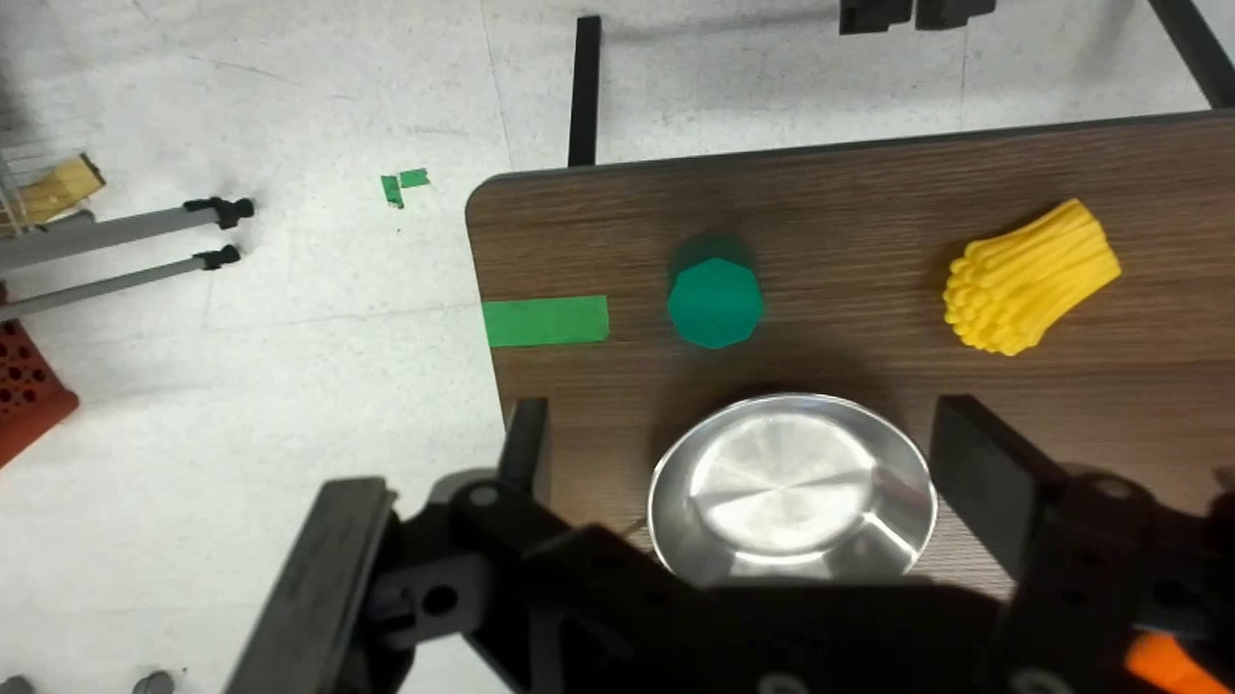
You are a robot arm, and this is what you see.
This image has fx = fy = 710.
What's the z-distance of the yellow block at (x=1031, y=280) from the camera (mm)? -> 282 mm
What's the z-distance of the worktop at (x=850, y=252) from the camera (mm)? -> 315 mm
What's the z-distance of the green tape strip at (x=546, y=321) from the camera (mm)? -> 344 mm
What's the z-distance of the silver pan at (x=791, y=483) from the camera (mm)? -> 358 mm
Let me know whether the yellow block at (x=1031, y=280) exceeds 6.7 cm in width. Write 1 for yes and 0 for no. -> 0
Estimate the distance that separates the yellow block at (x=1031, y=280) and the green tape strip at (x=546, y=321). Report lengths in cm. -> 20.9 cm
